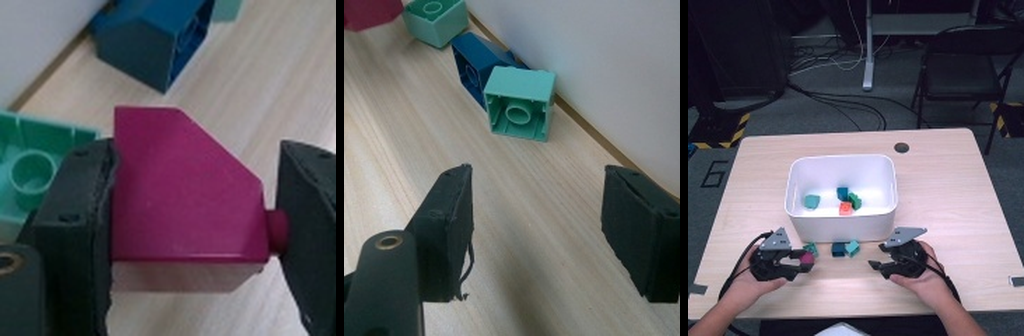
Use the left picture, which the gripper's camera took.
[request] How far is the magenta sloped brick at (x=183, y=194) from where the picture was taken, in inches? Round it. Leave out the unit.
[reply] 4
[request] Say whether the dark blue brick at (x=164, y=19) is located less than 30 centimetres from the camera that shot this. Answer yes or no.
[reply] Yes.
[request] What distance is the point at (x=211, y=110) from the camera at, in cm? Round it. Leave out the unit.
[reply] 18
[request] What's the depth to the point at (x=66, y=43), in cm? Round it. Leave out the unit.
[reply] 17
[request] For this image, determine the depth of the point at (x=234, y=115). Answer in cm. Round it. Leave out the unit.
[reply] 18
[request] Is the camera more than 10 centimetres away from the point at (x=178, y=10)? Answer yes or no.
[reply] Yes.
